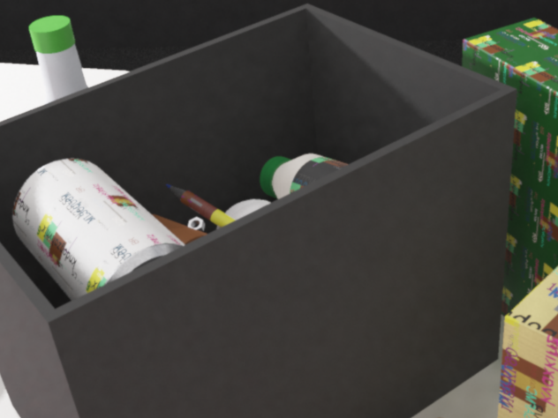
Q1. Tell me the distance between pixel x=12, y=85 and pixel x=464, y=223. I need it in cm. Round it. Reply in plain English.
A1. I get 74 centimeters.

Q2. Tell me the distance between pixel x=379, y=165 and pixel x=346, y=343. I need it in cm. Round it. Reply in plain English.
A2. I get 12 centimeters.

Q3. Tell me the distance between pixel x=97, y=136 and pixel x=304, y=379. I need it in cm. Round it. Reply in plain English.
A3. I get 22 centimeters.

